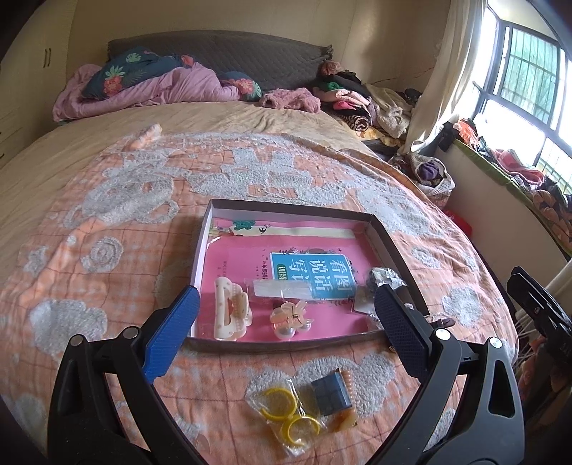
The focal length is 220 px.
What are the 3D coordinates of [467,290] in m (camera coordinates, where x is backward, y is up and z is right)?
(-0.336, -0.133, 0.389)

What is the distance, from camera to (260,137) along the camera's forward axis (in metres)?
0.708

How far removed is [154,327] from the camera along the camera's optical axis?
0.067 meters

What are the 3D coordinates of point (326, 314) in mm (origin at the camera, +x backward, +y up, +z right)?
(-261, -108, 52)

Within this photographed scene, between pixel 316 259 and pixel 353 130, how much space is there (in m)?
1.464

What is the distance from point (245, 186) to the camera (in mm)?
457

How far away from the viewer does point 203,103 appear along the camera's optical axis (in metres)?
1.132

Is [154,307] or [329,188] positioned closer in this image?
[154,307]

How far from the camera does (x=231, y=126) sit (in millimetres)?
788

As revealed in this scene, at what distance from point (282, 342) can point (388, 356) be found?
0.158 meters

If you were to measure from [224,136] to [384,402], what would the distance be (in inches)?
30.85

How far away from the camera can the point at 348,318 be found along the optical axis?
261 mm

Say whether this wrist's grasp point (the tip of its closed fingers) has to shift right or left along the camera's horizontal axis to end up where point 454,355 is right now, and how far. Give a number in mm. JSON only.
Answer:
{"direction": "right", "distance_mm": 57}

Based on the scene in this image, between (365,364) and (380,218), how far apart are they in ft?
1.100

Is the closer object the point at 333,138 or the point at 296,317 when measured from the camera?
the point at 296,317

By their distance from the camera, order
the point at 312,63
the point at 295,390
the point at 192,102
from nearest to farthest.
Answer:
the point at 295,390 → the point at 192,102 → the point at 312,63

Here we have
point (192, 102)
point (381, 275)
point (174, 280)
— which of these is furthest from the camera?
point (192, 102)

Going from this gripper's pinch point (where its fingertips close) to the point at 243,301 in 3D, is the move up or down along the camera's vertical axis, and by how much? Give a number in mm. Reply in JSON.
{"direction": "down", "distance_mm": 42}

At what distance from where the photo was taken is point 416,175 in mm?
1352

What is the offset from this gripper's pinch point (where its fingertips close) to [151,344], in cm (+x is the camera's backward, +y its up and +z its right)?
(7.2, -0.6, -4.6)

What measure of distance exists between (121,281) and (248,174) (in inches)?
14.09

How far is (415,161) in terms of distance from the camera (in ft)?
4.566

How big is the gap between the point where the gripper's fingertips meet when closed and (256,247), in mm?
201

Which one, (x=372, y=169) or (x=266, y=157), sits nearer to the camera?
(x=266, y=157)

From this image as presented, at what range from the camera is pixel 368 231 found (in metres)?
0.405

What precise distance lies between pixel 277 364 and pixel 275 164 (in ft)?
1.590

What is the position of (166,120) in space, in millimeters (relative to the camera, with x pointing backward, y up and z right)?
(-786, 475, -525)
